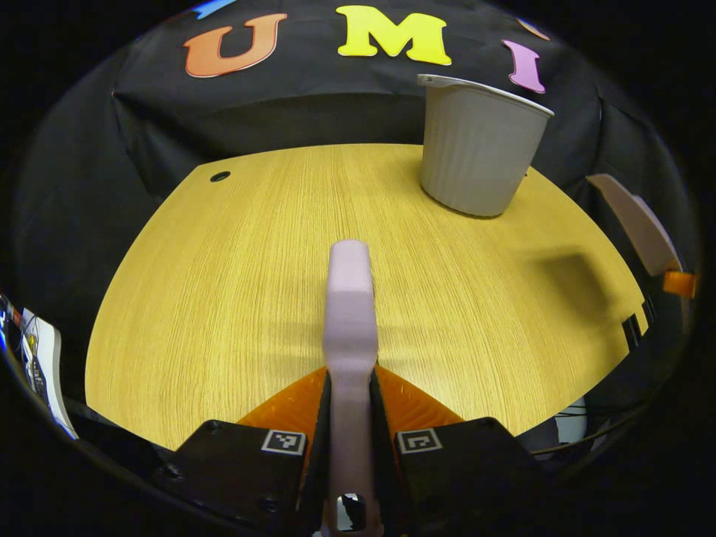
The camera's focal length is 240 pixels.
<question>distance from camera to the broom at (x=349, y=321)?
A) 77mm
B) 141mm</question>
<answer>B)</answer>
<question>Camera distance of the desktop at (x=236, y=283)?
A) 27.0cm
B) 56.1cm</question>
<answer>A)</answer>
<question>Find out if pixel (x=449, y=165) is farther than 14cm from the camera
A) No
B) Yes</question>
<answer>B)</answer>
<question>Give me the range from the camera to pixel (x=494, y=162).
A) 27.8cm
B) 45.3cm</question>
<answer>A)</answer>
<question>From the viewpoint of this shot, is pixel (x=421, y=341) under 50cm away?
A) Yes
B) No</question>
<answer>A)</answer>
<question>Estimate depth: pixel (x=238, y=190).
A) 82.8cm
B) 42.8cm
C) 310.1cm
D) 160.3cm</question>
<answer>B)</answer>
